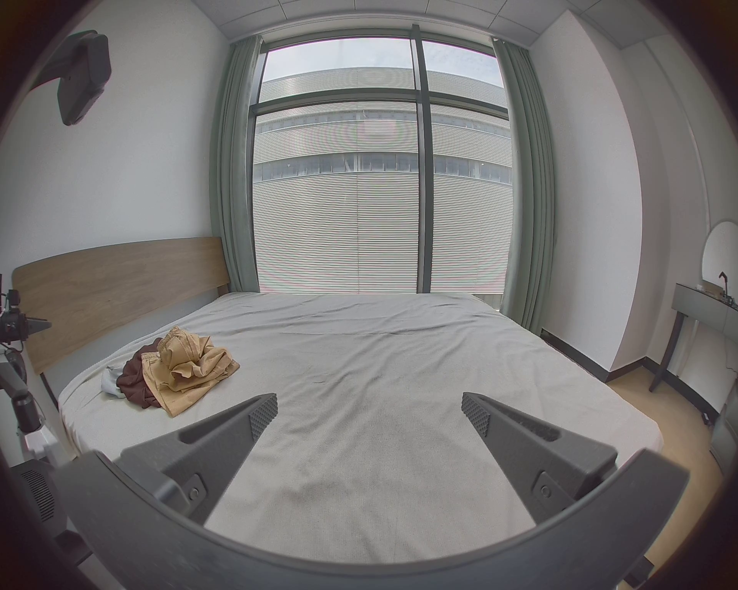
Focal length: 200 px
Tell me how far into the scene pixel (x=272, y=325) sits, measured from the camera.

89.9 centimeters.

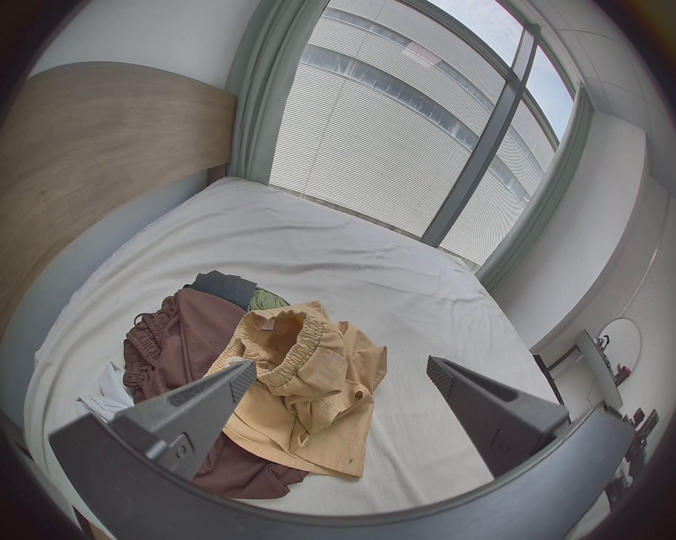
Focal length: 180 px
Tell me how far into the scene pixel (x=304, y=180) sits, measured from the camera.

114.3 centimeters.

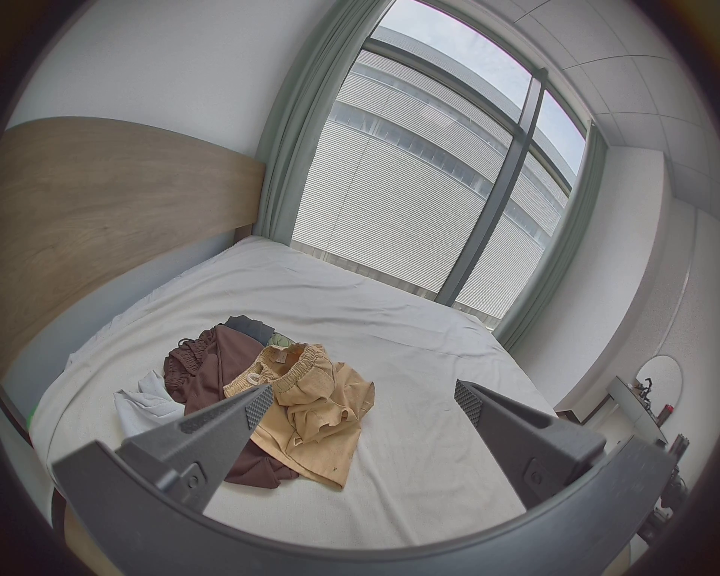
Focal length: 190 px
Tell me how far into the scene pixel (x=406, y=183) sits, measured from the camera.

128.2 centimeters.

